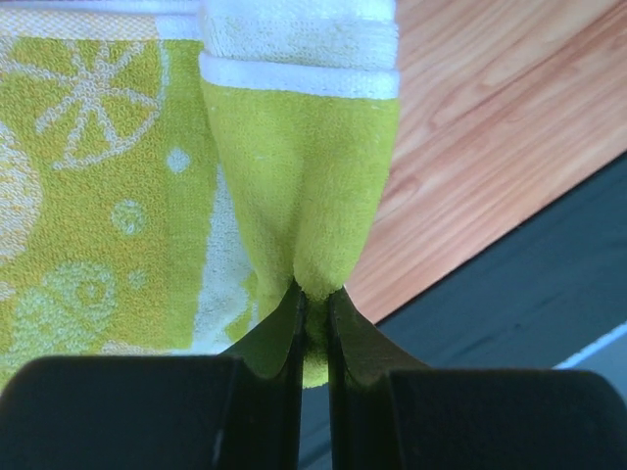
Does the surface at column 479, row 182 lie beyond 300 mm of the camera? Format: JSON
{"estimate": false}

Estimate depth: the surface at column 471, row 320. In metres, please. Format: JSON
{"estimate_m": 0.212}

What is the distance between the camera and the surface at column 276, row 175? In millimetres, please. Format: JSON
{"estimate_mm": 118}

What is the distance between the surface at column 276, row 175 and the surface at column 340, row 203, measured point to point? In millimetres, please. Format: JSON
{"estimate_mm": 22}

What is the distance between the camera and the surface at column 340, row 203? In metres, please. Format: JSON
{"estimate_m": 0.115}

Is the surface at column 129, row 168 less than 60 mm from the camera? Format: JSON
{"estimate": false}

